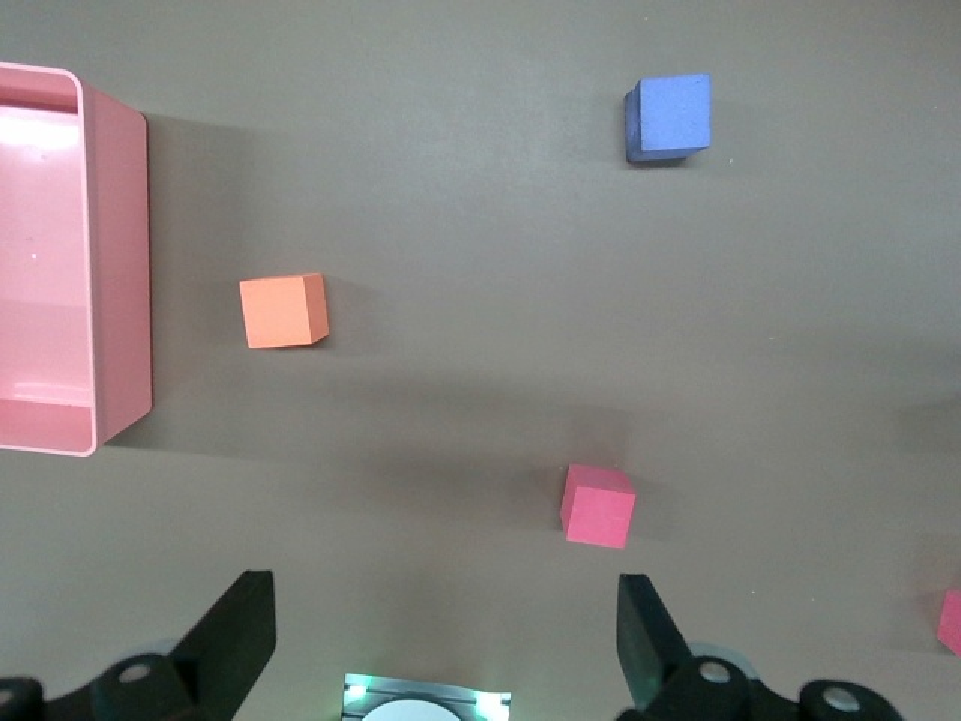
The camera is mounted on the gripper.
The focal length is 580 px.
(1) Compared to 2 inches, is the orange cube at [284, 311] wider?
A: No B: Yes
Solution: B
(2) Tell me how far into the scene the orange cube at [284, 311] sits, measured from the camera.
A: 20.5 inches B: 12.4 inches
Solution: A
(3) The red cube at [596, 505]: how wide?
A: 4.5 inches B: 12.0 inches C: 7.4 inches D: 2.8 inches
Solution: D
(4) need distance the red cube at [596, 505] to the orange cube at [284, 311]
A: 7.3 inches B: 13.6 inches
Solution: B
